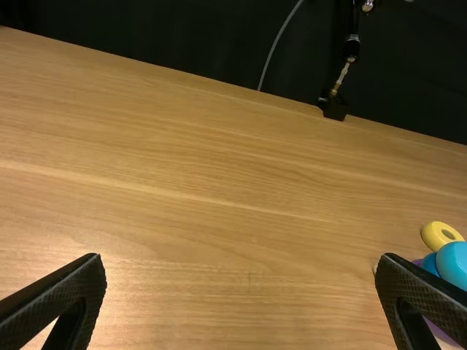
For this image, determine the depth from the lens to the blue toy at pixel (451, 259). Roughly 0.225 m.
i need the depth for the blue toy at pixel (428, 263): Somewhere near 0.247 m.
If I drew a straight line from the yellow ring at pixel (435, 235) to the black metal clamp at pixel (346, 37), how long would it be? Roughly 0.433 m in a straight line.
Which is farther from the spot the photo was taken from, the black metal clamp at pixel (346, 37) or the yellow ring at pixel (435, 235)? The black metal clamp, I'd say.
